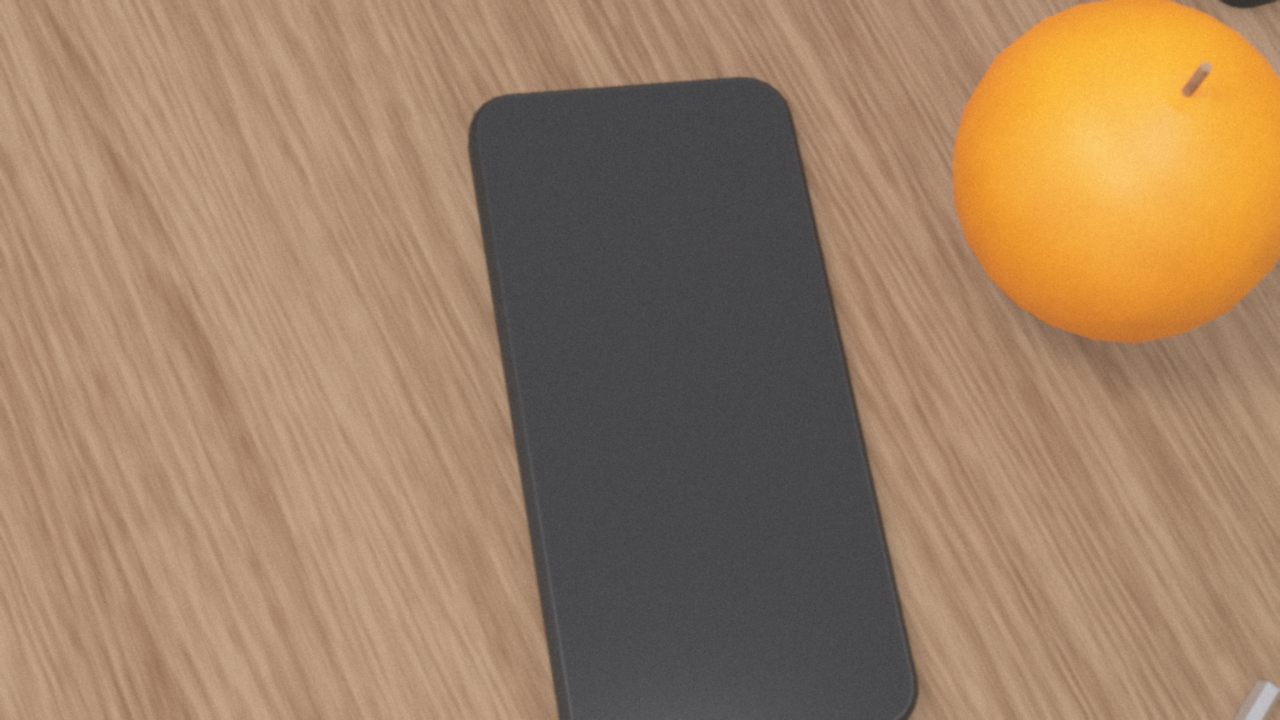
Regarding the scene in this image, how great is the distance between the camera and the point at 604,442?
18.03 inches

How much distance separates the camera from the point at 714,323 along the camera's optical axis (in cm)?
47.3

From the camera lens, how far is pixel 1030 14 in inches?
20.79

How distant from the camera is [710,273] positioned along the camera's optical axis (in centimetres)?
47.7

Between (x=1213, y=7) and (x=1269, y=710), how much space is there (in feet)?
0.593

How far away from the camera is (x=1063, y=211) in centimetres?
44.3

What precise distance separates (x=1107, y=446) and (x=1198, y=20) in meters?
0.097

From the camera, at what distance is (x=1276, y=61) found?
0.534 meters

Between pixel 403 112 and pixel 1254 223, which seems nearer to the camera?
pixel 1254 223

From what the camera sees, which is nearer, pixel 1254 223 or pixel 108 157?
pixel 1254 223

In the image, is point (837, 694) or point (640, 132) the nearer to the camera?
point (837, 694)

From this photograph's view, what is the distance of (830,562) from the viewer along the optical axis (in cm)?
45.5

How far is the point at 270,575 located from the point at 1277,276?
246 millimetres

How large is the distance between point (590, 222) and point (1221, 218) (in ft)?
0.446

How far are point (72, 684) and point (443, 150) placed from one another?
14.5 centimetres

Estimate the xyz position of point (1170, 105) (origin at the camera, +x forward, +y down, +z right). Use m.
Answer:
(0.439, -0.052, 0.109)

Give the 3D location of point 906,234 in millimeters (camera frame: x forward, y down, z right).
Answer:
(499, -29, 62)

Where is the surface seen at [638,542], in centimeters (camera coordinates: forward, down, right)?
(45.0, 3.8, 0.0)

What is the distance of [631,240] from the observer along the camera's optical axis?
0.478 m

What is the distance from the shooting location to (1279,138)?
0.447 m

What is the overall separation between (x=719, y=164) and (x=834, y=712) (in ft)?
0.420
